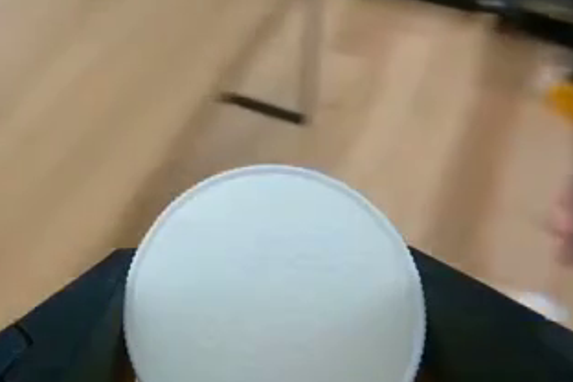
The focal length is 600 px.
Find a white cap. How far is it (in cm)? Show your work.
Location: (276, 311)
Endpoints: (125, 316), (425, 316)
Apparent size = 425 - 125 = 300 px
True size ≈ 4.4 cm
Distance from the camera = focal length * true size / apparent size = 600 * 4.4 / 300 = 8.8 cm
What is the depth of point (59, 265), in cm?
24.8
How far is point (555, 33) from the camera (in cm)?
23.3
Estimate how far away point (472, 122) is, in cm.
48.5
